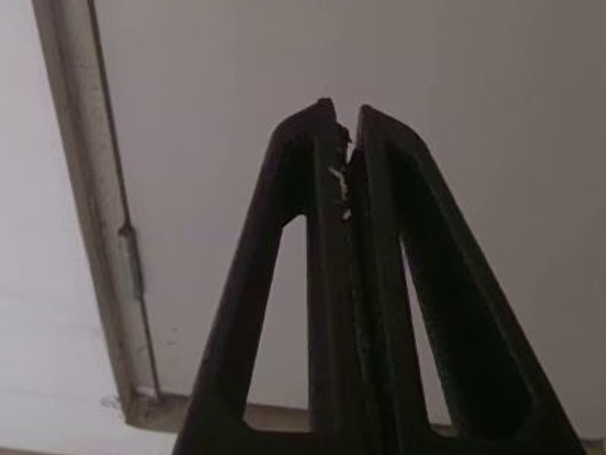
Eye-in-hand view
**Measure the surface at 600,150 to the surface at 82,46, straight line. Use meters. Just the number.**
0.396

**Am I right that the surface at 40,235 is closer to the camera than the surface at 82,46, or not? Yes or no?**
No.

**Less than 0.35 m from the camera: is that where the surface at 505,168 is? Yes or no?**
No.

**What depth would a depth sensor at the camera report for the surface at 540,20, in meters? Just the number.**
0.665

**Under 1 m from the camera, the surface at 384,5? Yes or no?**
Yes.

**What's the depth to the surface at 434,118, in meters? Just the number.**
0.740

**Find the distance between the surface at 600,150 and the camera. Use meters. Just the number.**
0.751

